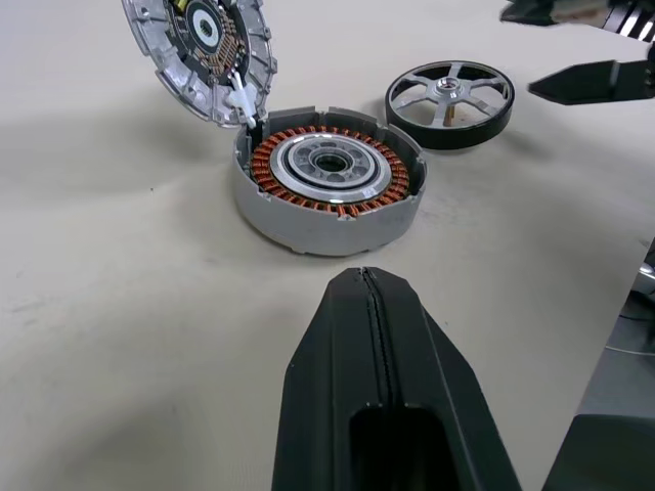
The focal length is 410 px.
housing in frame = yes
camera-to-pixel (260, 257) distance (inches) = 7.0
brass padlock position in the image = not in this picture
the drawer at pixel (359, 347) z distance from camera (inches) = no drawer in this image
